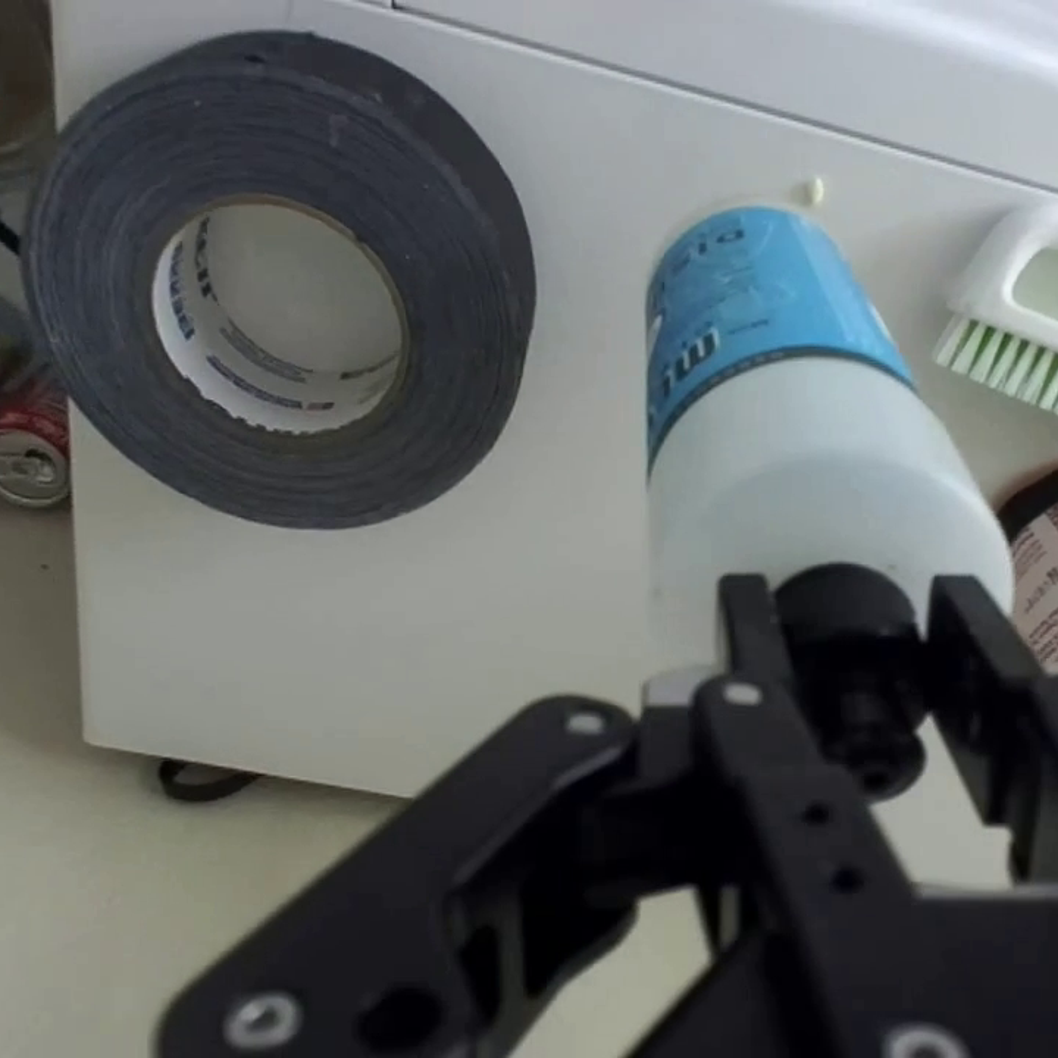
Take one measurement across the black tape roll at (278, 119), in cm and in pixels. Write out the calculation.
Actual size: about 14.7 cm
Edges: (34, 208), (525, 345)
Size in pixels = sqrt((525 - 34)^2 + (345 - 208)^2) = 510 px
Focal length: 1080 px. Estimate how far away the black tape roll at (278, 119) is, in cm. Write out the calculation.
Depth = focal length * actual size / size in pixels = 1080 * 14.7 / 510 = 31.1 cm
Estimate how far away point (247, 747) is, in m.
0.502
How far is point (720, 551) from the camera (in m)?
0.174
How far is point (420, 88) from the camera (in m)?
0.334
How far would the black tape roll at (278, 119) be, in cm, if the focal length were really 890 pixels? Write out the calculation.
Depth = focal length * actual size / size in pixels = 890 * 14.7 / 510 = 25.7 cm
